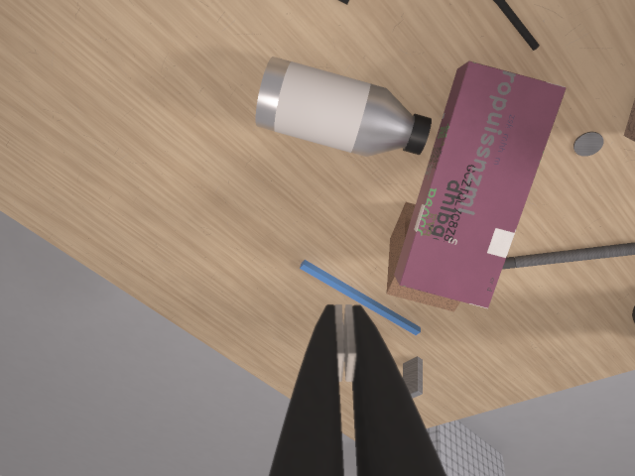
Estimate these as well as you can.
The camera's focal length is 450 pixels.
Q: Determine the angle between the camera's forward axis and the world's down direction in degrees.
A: 42°.
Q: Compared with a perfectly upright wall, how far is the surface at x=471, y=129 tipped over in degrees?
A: 59°.
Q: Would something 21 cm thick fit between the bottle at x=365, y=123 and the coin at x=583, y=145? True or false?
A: False.
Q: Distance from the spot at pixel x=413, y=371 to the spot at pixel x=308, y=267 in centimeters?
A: 21 cm.
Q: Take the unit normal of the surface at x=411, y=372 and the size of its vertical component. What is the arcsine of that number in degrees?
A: 0°.
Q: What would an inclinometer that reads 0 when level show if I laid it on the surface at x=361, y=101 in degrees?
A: 52°.
